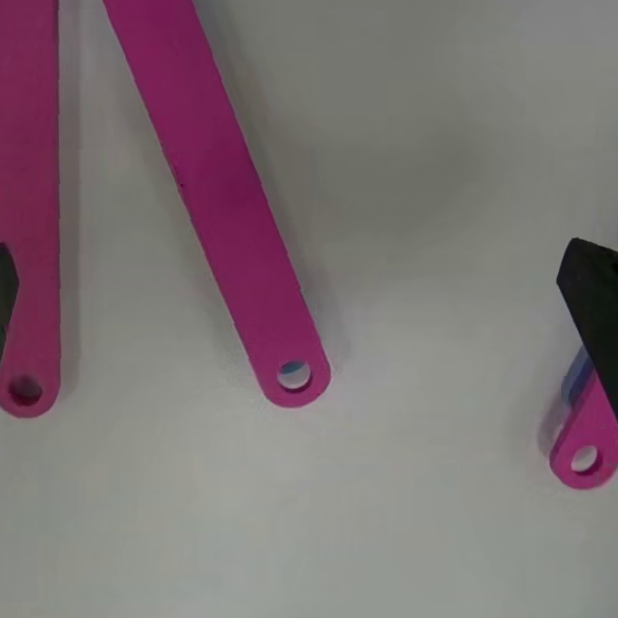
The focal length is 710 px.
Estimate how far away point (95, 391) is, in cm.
20.0
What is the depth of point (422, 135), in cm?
18.7
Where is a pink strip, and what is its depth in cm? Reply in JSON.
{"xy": [147, 1], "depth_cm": 16.8}
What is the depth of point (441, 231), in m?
0.194
